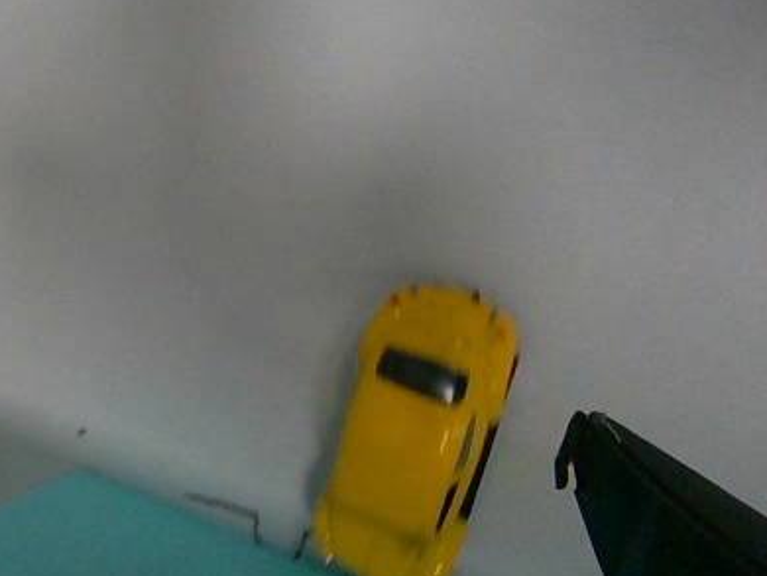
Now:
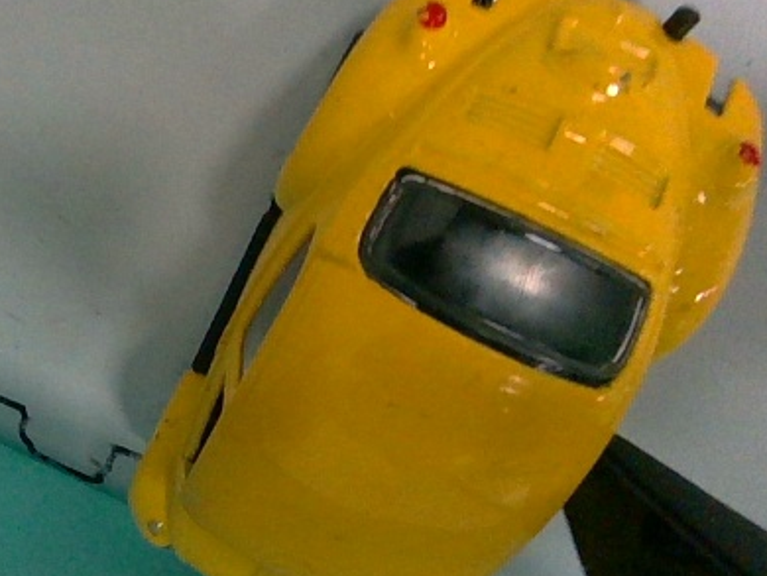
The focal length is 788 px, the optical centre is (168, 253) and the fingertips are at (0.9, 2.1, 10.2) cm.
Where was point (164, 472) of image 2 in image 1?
[325, 510]
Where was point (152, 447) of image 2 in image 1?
[320, 502]
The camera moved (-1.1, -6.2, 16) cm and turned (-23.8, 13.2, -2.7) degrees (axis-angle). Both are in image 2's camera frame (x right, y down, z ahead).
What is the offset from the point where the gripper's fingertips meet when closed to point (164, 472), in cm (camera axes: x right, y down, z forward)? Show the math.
In image 1: (325, 510)
Lens distortion: small
Corrected for the turn = (325, 510) rotated by (23.8, -13.2, 2.7) degrees = (132, 174)
Parallax in y = 174 − 472 = -298 px
Pixels from centre = 174 − 253 = -79 px
Depth = (focal length × move down − pixels from centre × move ahead) / parallax = (788 × (-6.2) − (-79) × 16) / (-298) = (-4885.6 − (-1264)) / (-298) = -3621.6 / (-298) = 12.2 cm
Right of the camera = (x − centre x) × depth / focal length = (164 − 168) × 12.2 / 788 = -0.1 cm
Down from the camera = (y − centre y) × depth / focal length = (472 − 253) × 12.2 / 788 = 3.4 cm
From the fingertips = (right, down, depth) − fingertips = (-0.1, 3.4, 12.2) − (0.9, 2.1, 10.2) = (-1.0, 1.3, 2.0) cm
Between the fingers? no
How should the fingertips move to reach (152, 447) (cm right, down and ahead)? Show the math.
In image 1: (320, 502)
Lens distortion: small
Corrected for the turn = (320, 502) rotated by (23.8, -13.2, 2.7) degrees = (128, 166)
Parallax in y = 166 − 447 = -281 px
Pixels from centre = 166 − 253 = -87 px
Depth = (focal length × move down − pixels from centre × move ahead) / parallax = (788 × (-6.2) − (-87) × 16) / (-281) = (-4885.6 − (-1392)) / (-281) = -3493.6 / (-281) = 12.4 cm
Right of the camera = (x − centre x) × depth / focal length = (152 − 168) × 12.4 / 788 = -0.3 cm
Down from the camera = (y − centre y) × depth / focal length = (447 − 253) × 12.4 / 788 = 3.1 cm
From the fingertips = (right, down, depth) − fingertips = (-0.3, 3.1, 12.4) − (0.9, 2.1, 10.2) = (-1.2, 1.0, 2.2) cm
Between the fingers? no
